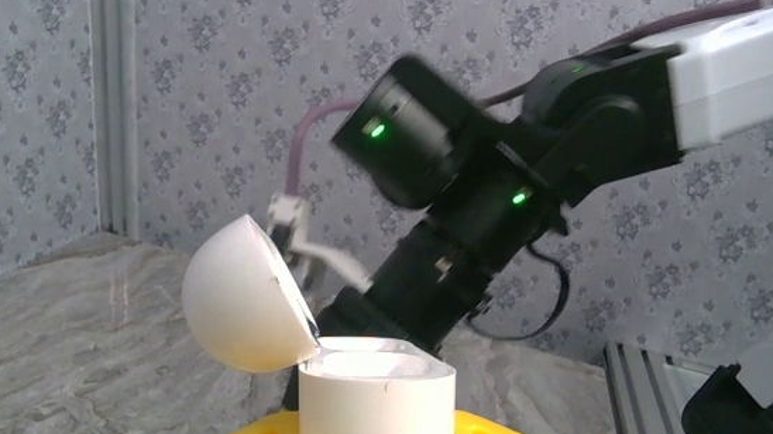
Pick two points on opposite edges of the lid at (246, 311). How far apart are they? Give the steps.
Real span ≈ 2.0 cm
Edge pixels: (208, 240), (277, 370)
Apparent span = √((277 − 208)² + (370 − 240)²) = 147 px
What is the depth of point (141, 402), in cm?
49.4
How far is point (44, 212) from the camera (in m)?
0.731
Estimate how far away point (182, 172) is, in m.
0.813
